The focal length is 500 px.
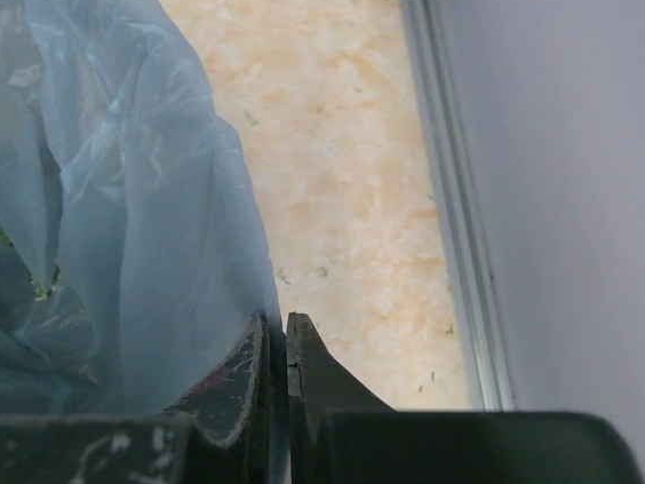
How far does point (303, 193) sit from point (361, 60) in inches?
6.71

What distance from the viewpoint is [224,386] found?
0.087m

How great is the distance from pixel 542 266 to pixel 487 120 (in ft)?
0.570

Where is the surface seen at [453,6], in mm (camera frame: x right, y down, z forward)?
(157, -283, 605)

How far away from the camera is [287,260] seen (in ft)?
1.556

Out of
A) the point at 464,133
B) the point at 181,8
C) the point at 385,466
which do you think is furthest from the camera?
the point at 464,133

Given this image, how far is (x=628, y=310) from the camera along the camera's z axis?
0.420 meters

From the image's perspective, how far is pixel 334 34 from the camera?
0.541 m

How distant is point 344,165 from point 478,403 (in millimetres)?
277

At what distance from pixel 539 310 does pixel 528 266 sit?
0.047 m

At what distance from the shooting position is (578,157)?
45.5 cm

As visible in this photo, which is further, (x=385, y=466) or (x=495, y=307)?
(x=495, y=307)

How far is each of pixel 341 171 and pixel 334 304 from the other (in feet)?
0.448

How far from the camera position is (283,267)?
47.2 cm

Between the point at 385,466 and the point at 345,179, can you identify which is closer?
the point at 385,466

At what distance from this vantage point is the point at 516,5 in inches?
19.94

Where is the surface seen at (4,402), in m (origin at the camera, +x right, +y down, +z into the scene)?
(-0.196, 0.099, 0.291)

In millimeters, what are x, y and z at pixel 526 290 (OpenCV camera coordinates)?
(216, 51, 533)

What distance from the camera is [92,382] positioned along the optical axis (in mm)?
313

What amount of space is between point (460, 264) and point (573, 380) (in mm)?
154

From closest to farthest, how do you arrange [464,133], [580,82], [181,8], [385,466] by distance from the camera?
[385,466], [580,82], [181,8], [464,133]

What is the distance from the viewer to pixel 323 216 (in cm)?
49.3

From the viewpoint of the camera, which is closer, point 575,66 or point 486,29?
point 575,66
